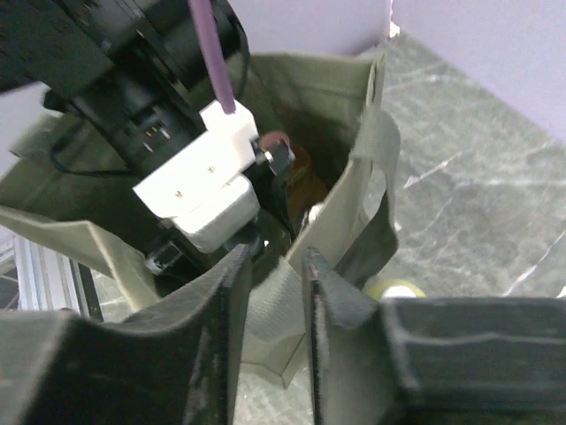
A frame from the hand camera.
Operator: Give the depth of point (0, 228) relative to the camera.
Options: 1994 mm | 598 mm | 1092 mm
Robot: 598 mm
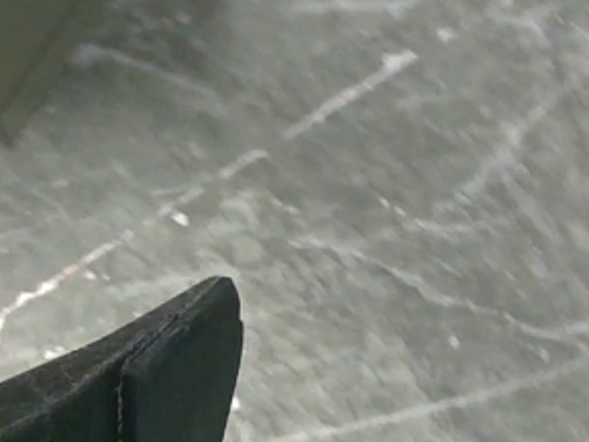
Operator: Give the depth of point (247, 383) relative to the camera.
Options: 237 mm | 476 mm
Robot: 476 mm
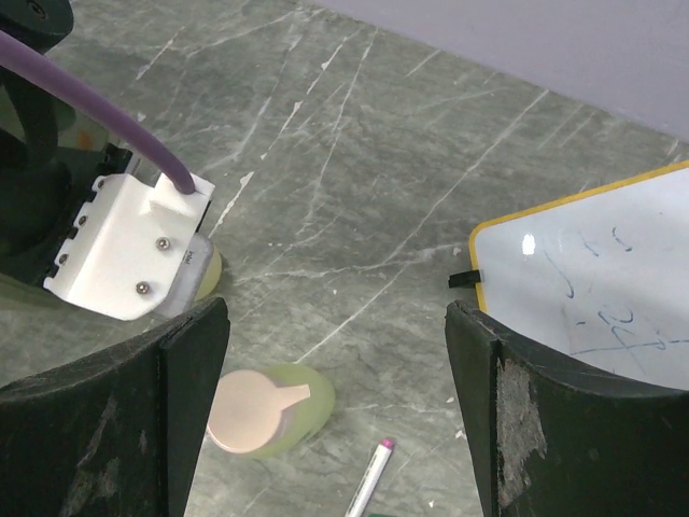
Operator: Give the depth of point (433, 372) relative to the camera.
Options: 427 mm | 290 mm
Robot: 427 mm
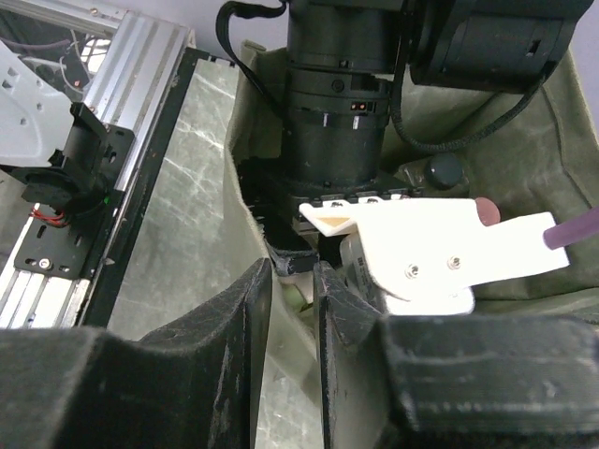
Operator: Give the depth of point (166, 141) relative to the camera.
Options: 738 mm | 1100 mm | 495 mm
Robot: 495 mm
